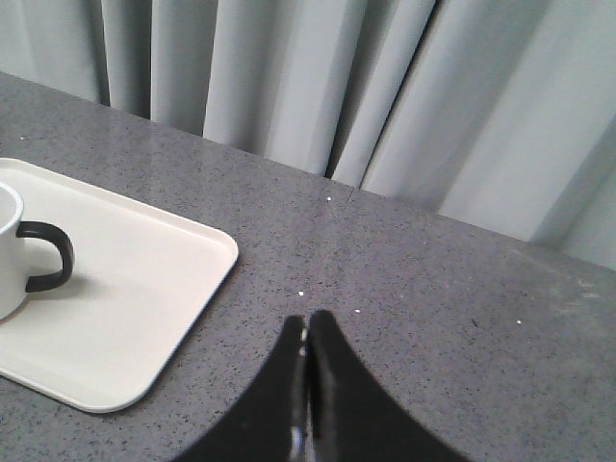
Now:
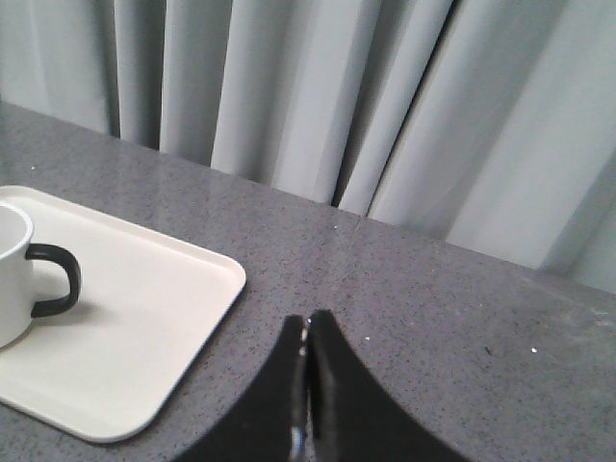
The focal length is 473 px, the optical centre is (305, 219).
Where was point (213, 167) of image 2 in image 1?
[205, 137]
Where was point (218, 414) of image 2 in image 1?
[211, 385]
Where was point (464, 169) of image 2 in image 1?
[458, 142]
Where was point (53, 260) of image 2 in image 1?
[44, 238]
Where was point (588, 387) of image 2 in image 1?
[570, 358]
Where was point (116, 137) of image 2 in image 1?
[106, 105]
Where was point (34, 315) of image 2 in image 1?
[28, 289]
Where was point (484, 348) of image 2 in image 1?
[471, 320]
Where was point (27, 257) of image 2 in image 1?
[18, 235]
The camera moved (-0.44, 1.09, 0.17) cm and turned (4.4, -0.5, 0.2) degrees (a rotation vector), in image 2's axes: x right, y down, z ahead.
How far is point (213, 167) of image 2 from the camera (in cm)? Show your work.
Same point in image 1: (205, 137)
Lens distortion: small
Without the rotation = (205, 137) rotated by (-4.4, 0.5, -0.2) degrees = (210, 174)
Shift in y = 174 - 167 = 7 px, too small to triangulate
Estimated depth ≈ 69.3 cm
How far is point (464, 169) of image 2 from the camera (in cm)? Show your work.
Same point in image 1: (458, 142)
Lens distortion: small
Without the rotation = (458, 142) rotated by (-4.4, 0.5, -0.2) degrees = (461, 178)
Shift in y = 178 - 169 = 9 px, too small to triangulate
Estimated depth ≈ 63.1 cm
